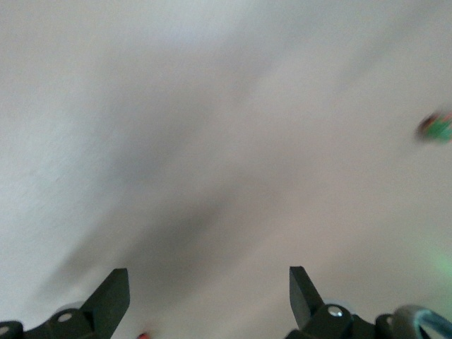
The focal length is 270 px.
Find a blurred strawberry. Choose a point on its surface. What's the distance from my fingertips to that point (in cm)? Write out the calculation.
Where the fingertips would meet: pixel (209, 270), depth ≈ 16.4 cm
Blurred strawberry: pixel (434, 127), depth ≈ 30.5 cm
Ahead = object depth - fingertip depth = 30.5 - 16.4 = 14.1 cm
Right of the fingertips ≈ 24.4 cm
Down from the fingertips ≈ -10.8 cm
Straight-line distance = sqrt(ahead^2 + right^2 + down^2) = sqrt(14.1^2 + 24.4^2 + (-10.8)^2) = 30.2 cm
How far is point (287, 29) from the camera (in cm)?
24.5
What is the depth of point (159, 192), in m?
0.309
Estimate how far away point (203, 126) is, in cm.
27.9
